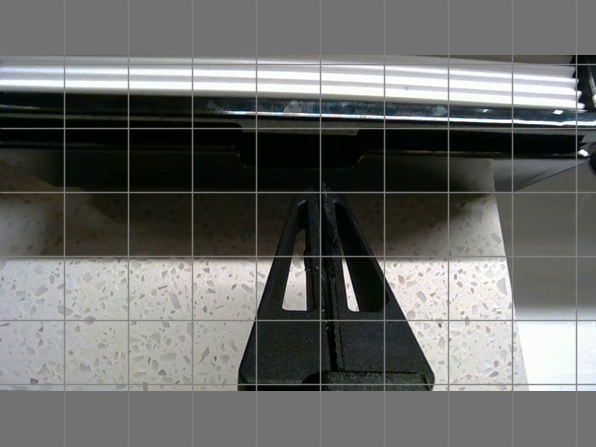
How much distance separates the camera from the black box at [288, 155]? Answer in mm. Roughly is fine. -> 141 mm
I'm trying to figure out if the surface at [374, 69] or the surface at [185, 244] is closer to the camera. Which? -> the surface at [374, 69]
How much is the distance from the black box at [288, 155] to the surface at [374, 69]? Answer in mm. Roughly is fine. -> 44 mm
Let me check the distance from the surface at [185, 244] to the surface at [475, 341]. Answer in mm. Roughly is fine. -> 147 mm
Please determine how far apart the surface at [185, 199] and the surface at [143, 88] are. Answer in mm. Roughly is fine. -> 68 mm
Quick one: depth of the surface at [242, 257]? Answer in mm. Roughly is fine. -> 172 mm
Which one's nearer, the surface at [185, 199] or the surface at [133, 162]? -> the surface at [133, 162]
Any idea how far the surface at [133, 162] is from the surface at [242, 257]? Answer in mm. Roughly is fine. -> 65 mm
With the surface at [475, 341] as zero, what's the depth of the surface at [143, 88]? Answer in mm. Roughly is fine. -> -56 mm
